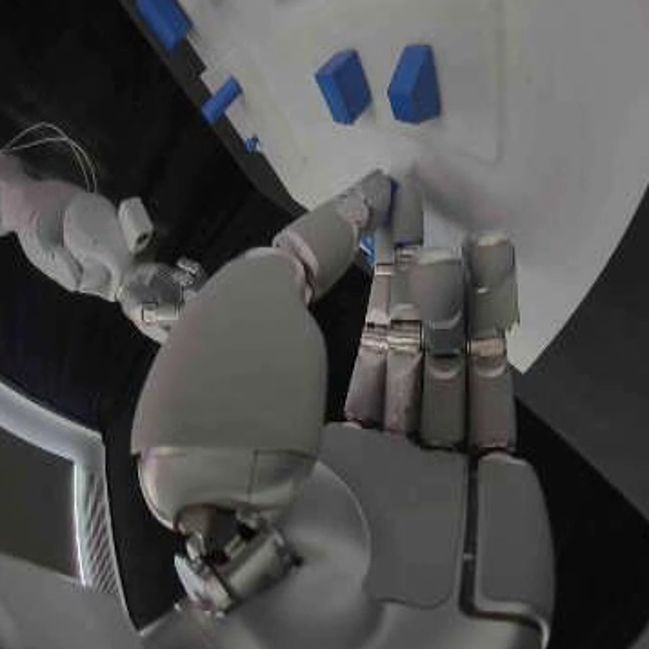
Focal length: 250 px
I need the depth offset of point (346, 153) relative to point (435, 128), please. Give it in cm. Leave out the unit. -> 7.5
Let me check the distance from point (159, 195) to point (171, 202). Give it in cm. Leave out the unit. -> 5.1
For this image, is point (159, 195) less than 40 centimetres away from the camera? -> No.
Work out how far point (444, 231) is from the camera's viewpoint. Give it in cm. Leave out the unit. -> 13.4
